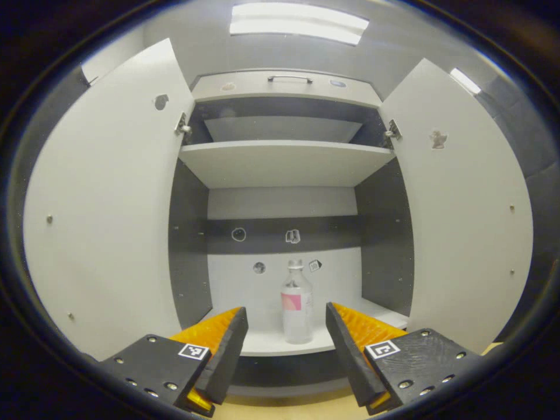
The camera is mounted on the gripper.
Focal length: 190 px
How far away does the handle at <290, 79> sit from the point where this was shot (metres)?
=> That's 0.403 meters.
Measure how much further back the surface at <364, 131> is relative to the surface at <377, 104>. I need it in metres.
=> The surface at <364, 131> sits 0.092 meters further back.
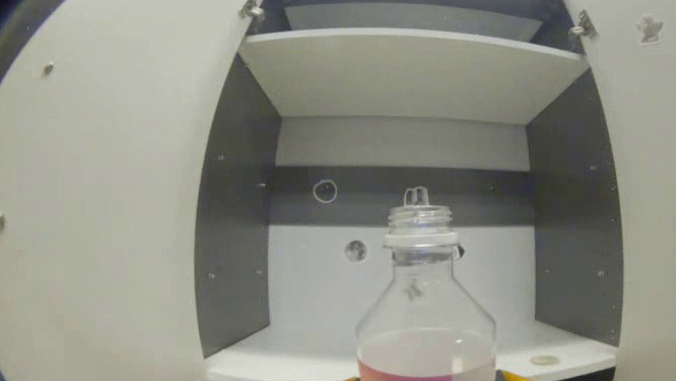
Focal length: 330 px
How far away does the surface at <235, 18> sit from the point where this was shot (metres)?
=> That's 0.365 meters.
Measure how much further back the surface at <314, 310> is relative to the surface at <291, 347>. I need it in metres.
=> The surface at <314, 310> sits 0.103 meters further back.
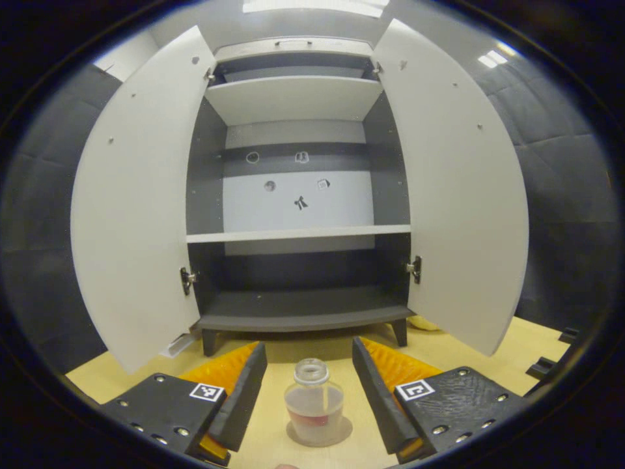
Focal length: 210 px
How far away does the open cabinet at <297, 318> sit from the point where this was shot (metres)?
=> That's 0.393 meters.
